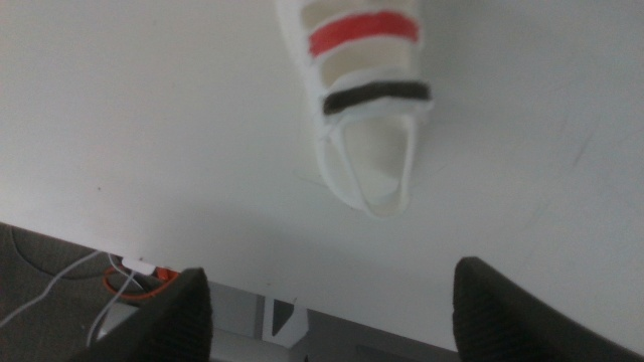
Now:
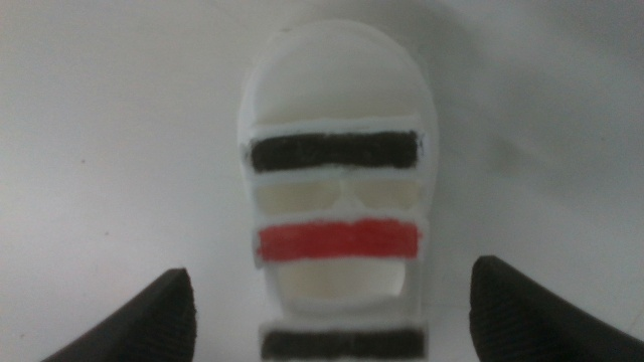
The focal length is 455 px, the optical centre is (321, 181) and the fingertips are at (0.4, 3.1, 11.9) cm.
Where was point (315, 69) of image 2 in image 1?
out of view
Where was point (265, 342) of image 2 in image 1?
[324, 104]
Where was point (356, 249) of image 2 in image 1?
[380, 30]
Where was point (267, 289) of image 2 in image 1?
[319, 78]
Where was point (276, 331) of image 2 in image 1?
[332, 94]
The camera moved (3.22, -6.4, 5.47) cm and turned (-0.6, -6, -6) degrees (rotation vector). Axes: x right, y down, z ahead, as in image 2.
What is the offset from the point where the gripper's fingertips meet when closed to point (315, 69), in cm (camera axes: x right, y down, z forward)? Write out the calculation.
Same point in image 1: out of view, so can't triangulate
Depth ≈ 10.0 cm
Right of the camera = (x - centre x) × depth / focal length = (315 - 321) × 10.0 / 455 = -0.1 cm
Down from the camera = (y - centre y) × depth / focal length = (69 - 181) × 10.0 / 455 = -2.5 cm
Offset = (right, down, depth) - fingertips = (-0.1, -2.5, 10.0) - (0.4, 3.1, 11.9) = (-0.5, -5.6, -1.9) cm
Between the fingers? no
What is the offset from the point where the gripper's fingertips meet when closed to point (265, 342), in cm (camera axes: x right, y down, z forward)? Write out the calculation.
Same point in image 1: (324, 104)
Lens distortion: small
Corrected for the turn = (324, 104) rotated by (0.6, 6, 6) degrees = (380, 102)
Shift in y = 102 - 342 = -240 px
Pixels from centre = 102 - 181 = -79 px
Depth = (focal length × move down - pixels from centre × move ahead) / shift = (455 × (-6.4) - (-79) × 5.47) / (-240) = (-2912 - (-432.13)) / (-240) = -2479.87 / (-240) = 10.3 cm
Right of the camera = (x - centre x) × depth / focal length = (265 - 321) × 10.3 / 455 = -1.3 cm
Down from the camera = (y - centre y) × depth / focal length = (342 - 181) × 10.3 / 455 = 3.6 cm
Offset = (right, down, depth) - fingertips = (-1.3, 3.6, 10.3) - (0.4, 3.1, 11.9) = (-1.7, 0.5, -1.6) cm
Between the fingers? yes
